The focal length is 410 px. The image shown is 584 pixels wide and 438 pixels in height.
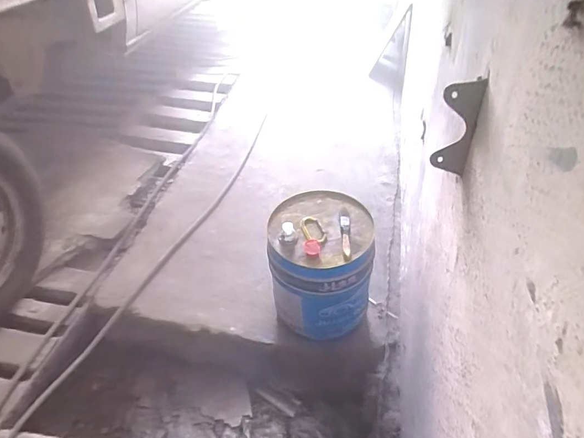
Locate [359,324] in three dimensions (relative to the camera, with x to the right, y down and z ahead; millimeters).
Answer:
(189, 293, 1154)

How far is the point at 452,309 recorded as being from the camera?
60.3 cm

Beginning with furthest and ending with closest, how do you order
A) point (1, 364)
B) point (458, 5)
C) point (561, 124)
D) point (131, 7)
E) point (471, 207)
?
point (131, 7)
point (1, 364)
point (458, 5)
point (471, 207)
point (561, 124)

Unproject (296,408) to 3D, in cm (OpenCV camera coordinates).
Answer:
(1.3, 57.8, 126.6)

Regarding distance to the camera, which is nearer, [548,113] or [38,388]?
[548,113]

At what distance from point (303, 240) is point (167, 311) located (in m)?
0.52

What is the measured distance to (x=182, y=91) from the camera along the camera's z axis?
204.5 cm

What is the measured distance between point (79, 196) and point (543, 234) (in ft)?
5.07

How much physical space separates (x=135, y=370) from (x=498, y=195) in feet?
3.99

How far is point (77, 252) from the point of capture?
1427 mm

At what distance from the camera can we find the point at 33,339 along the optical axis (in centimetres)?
121.0

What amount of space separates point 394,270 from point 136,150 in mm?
1216

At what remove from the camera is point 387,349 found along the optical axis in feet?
3.73

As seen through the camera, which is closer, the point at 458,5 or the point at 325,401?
the point at 458,5

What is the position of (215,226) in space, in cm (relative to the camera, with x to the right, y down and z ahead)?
(-27.9, 2.7, 151.8)

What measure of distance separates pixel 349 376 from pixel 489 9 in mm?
1014

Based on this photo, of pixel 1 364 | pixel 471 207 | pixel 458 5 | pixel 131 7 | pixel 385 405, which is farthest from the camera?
pixel 131 7

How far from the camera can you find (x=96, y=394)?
49.18 inches

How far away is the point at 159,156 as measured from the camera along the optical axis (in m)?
1.78

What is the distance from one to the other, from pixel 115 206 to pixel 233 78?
1.06 m

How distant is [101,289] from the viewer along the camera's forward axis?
134.4 cm

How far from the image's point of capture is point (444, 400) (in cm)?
57.8

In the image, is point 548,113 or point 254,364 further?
point 254,364
